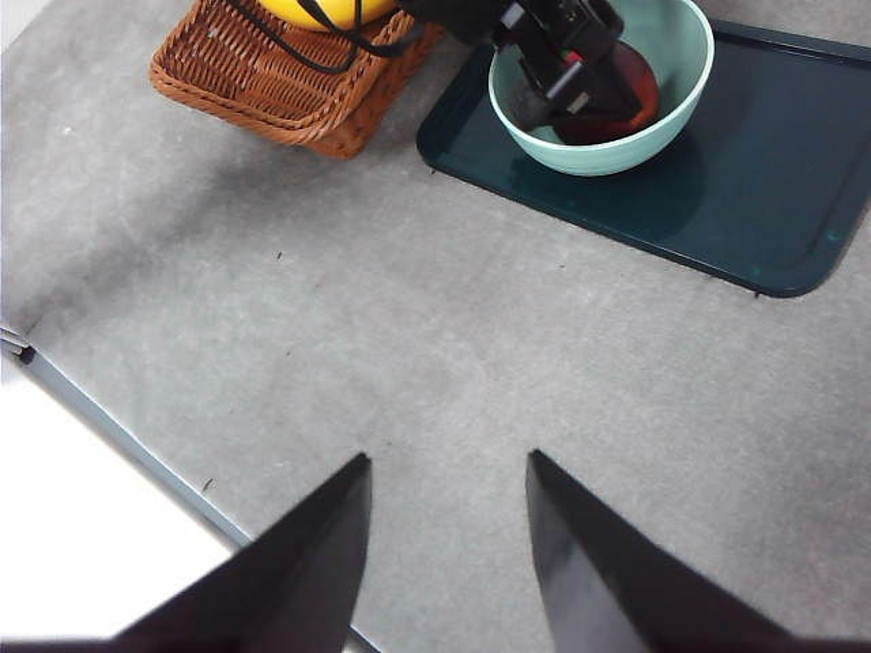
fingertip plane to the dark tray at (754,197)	0.235 m
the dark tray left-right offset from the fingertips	Right: 0.168 m
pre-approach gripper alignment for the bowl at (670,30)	Right: 0.127 m, up: 0.101 m
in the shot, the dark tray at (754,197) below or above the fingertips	Above
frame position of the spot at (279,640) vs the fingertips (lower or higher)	Lower
